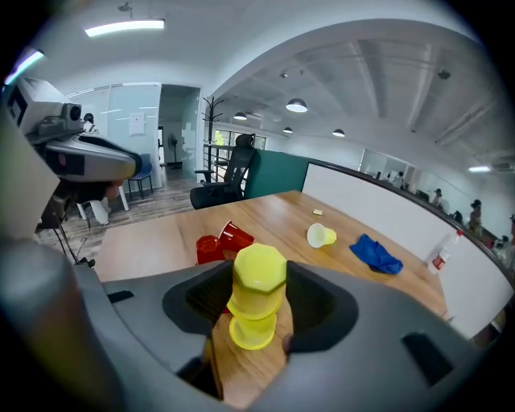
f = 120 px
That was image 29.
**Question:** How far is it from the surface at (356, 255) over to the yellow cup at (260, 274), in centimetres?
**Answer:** Around 41.2 centimeters

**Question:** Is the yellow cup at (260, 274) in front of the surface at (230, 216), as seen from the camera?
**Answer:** Yes

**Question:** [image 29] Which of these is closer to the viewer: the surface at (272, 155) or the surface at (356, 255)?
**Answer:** The surface at (356, 255)

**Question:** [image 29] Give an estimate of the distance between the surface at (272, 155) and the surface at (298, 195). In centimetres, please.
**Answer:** Around 47.3 centimeters

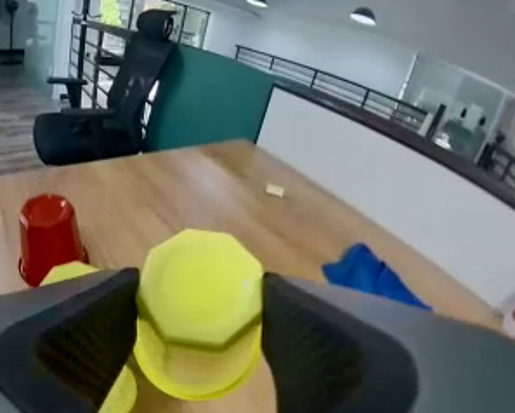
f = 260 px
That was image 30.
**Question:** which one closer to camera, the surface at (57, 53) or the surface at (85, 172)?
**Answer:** The surface at (85, 172)

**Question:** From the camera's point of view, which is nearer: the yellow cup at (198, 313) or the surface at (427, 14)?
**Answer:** The yellow cup at (198, 313)

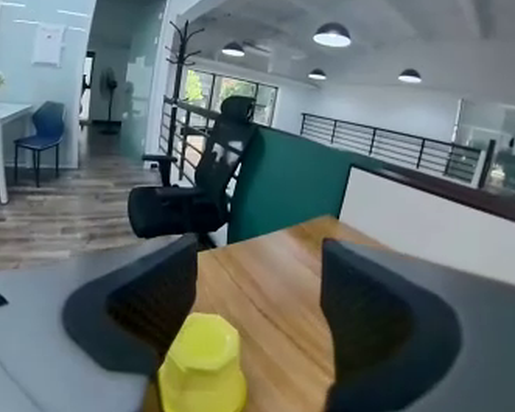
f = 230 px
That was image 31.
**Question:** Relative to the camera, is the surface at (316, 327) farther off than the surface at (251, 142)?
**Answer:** No

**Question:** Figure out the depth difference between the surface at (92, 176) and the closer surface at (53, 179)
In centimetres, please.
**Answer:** Around 33.3 centimeters

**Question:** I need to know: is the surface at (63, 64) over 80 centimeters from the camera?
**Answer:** Yes

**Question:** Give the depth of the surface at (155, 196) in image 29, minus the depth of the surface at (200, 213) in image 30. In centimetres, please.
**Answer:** 146.1 centimeters

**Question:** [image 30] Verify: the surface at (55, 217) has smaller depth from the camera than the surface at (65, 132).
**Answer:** Yes

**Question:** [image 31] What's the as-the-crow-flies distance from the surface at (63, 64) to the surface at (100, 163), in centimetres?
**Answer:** Around 134.9 centimeters

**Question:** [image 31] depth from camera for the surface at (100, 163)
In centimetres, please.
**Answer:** Around 278.3 centimeters

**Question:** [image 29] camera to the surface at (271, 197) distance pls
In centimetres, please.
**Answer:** Around 65.6 centimeters

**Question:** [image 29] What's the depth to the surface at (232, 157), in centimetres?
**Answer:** Around 140.7 centimeters

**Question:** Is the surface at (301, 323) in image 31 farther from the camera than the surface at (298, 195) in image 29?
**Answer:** No

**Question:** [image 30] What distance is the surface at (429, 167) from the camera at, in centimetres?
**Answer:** Around 58.3 centimeters

